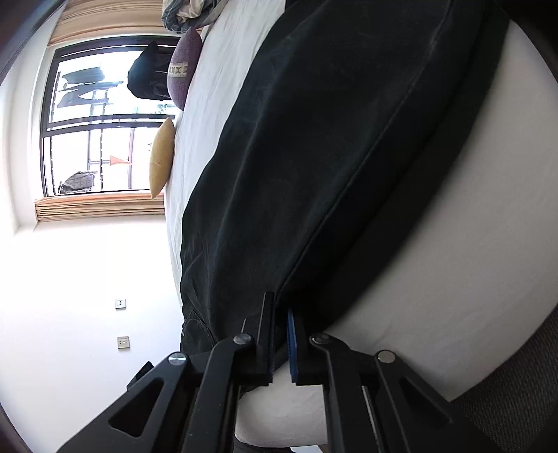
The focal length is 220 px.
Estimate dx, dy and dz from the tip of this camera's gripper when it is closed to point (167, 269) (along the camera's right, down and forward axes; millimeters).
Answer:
(-1033, 245, 1665)

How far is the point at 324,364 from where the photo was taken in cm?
6.9

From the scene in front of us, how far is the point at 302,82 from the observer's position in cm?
9.2

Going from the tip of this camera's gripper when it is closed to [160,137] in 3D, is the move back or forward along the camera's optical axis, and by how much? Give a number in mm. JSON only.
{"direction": "forward", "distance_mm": 727}

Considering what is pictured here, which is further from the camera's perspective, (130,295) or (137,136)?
(137,136)

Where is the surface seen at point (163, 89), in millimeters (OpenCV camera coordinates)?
(-1147, -1504, 1516)

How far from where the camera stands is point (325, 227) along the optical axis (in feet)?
0.297

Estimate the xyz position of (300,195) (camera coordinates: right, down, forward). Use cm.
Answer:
(1.1, -2.2, 10.4)

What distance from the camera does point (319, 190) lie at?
94 millimetres

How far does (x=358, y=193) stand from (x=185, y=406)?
0.102 meters

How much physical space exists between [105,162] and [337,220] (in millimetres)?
4041

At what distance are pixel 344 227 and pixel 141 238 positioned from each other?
8.089 feet

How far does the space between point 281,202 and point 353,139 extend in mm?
50

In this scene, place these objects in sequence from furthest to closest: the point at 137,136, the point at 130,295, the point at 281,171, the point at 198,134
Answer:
the point at 137,136
the point at 130,295
the point at 198,134
the point at 281,171

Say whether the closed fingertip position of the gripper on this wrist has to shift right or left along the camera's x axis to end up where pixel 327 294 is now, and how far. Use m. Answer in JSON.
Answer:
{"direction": "right", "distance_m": 0.025}

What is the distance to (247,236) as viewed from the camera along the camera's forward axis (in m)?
0.134

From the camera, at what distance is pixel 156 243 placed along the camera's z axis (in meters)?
2.049

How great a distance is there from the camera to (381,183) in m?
0.078

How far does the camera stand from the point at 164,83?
1.488 metres

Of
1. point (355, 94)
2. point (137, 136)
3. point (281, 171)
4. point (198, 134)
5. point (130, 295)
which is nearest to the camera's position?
point (355, 94)

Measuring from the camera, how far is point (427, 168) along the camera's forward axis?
7.0cm

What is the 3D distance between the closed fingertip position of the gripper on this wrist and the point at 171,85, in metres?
1.067

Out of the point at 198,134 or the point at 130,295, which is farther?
the point at 130,295

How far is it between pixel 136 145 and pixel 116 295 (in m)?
2.721

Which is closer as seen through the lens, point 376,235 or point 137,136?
point 376,235

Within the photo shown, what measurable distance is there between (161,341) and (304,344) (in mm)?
1479

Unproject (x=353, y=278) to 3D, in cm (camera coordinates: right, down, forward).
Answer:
(3.7, 1.9, 9.8)
